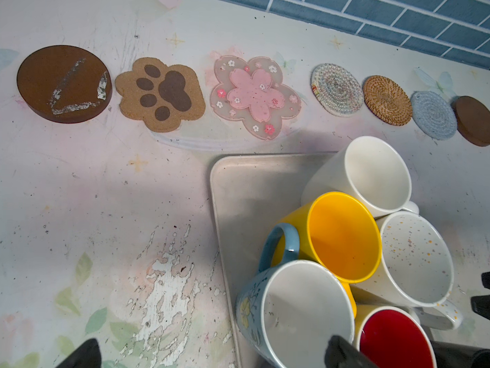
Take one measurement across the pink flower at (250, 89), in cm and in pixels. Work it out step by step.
True size ≈ 9.6 cm
Edge pixels: (229, 77), (280, 107)
Size in the image = sqrt((280 - 229)^2 + (107 - 77)^2) = 59 px
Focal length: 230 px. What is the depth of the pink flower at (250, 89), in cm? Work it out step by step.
Distance = focal length * true size / size in the image = 230 * 9.6 / 59 = 37.4 cm
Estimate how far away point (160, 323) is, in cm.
25.3
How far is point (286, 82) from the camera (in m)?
0.401
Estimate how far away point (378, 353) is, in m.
0.250
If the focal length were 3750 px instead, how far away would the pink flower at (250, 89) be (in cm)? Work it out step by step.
Distance = focal length * true size / size in the image = 3750 * 9.6 / 59 = 610.2 cm
